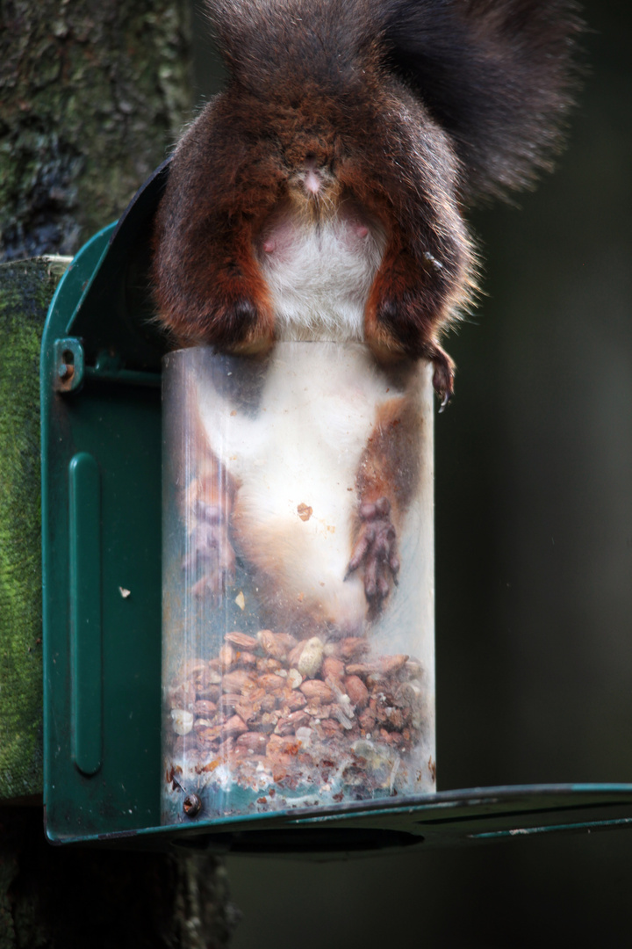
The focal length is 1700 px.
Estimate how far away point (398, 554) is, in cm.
66.0
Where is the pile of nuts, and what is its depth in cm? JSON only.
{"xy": [296, 722], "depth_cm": 62.9}
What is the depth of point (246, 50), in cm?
66.1
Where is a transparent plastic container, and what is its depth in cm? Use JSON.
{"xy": [295, 578], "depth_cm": 64.0}
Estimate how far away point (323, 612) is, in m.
0.639
